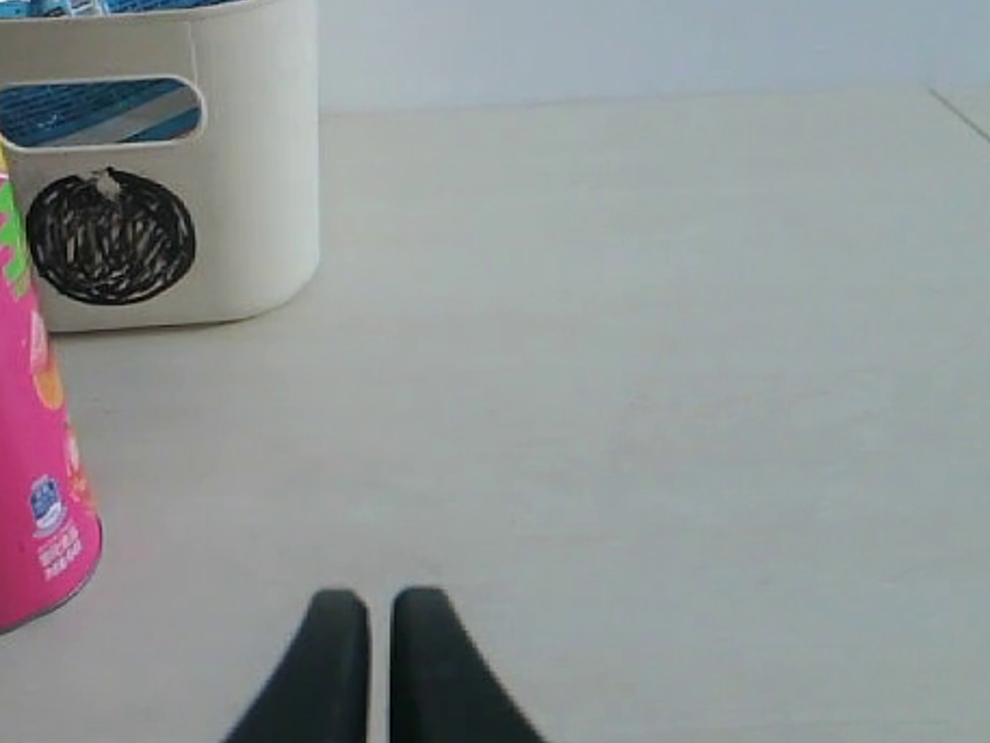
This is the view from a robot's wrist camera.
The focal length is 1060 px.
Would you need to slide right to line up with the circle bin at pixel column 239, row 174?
No
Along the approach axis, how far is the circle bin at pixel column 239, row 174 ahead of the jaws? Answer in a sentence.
Ignoring sideways offset, the circle bin at pixel column 239, row 174 is ahead of the fingertips along the gripper's pointing direction by 32.7 centimeters.
